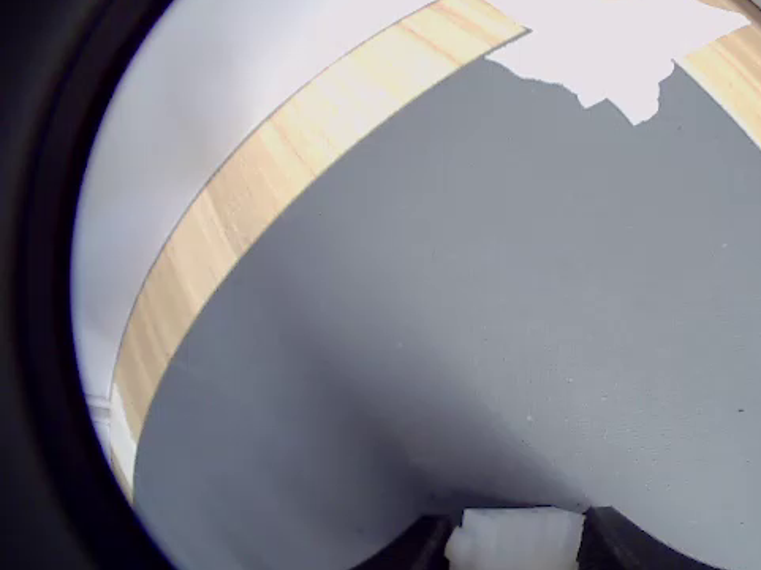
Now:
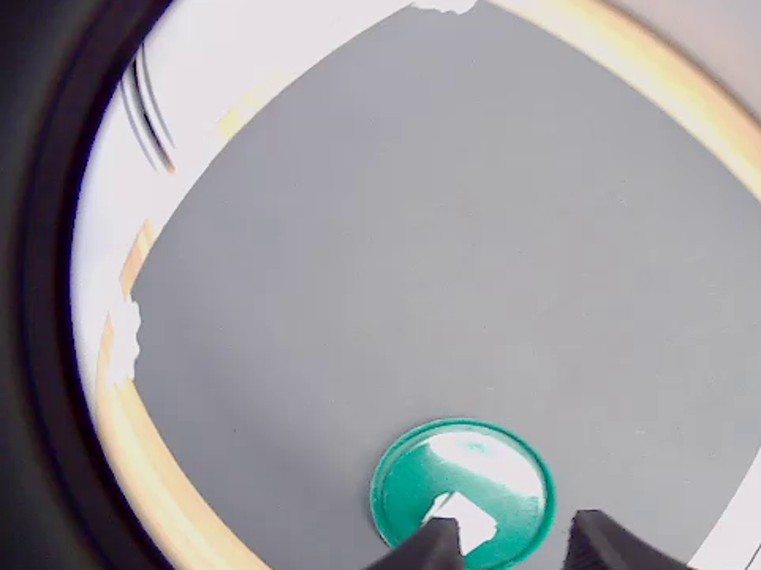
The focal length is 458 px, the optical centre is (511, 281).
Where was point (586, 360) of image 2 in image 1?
out of view
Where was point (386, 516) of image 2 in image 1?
out of view
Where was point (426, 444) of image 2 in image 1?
out of view
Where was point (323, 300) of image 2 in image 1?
out of view
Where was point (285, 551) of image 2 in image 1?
out of view
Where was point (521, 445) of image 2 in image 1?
out of view
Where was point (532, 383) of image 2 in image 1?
out of view
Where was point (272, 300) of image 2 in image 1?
out of view
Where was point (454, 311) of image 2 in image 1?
out of view
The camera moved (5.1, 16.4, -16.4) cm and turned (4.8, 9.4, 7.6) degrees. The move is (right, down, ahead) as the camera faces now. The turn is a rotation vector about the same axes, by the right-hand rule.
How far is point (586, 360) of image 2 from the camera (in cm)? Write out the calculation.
Same point in image 1: out of view, so can't triangulate
Depth ≈ 21.4 cm
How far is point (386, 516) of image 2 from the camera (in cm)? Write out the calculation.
Same point in image 1: out of view, so can't triangulate
Depth ≈ 17.1 cm
